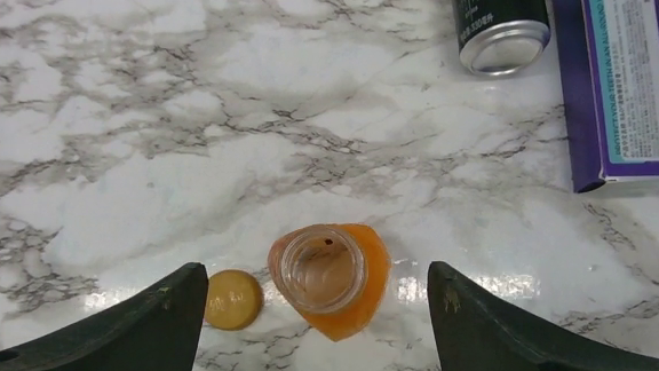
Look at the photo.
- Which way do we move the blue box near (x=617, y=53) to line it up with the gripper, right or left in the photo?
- Left
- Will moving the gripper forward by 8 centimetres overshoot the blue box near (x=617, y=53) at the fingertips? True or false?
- False
